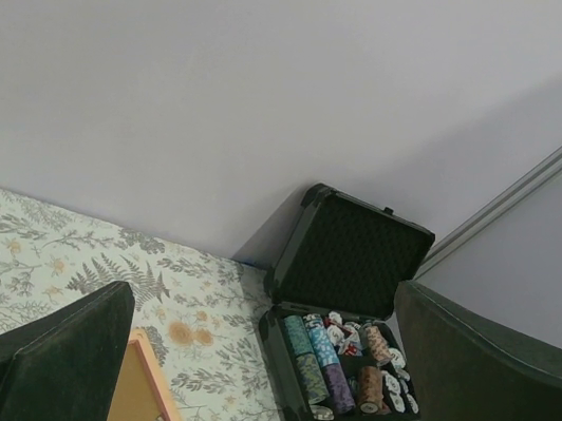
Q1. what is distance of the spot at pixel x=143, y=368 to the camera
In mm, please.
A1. It's about 568 millimetres away.

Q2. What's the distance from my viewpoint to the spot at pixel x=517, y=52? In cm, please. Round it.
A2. The spot at pixel x=517, y=52 sits about 68 centimetres away.

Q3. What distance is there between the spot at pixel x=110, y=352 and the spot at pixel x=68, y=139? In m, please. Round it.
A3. They're about 0.54 metres apart.

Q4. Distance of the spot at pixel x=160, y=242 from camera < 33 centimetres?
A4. No

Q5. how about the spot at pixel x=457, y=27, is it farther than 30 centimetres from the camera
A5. Yes

